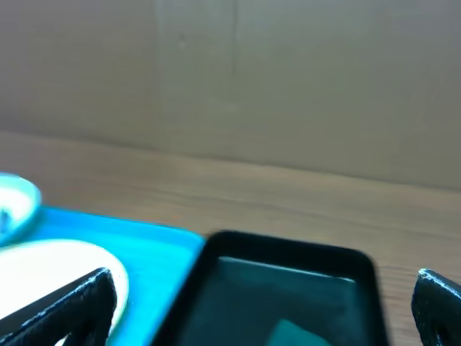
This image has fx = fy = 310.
The distance between the lens and the black tray at (284, 279) is 14 in.
For the fingers to line up with the black tray at (284, 279), the hand should shift 1 in right.
